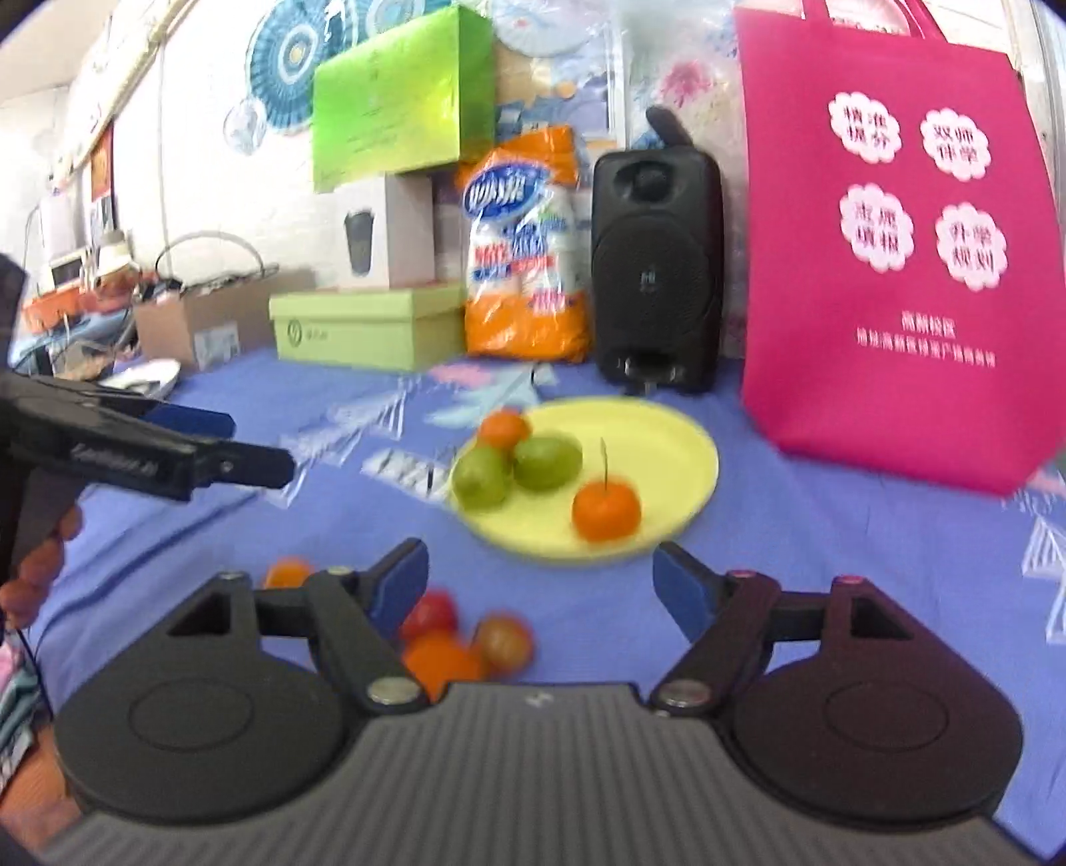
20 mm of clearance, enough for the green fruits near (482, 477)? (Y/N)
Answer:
N
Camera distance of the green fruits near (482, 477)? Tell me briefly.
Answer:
328 mm or so.
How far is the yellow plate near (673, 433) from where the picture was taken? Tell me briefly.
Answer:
Maybe 393 mm.
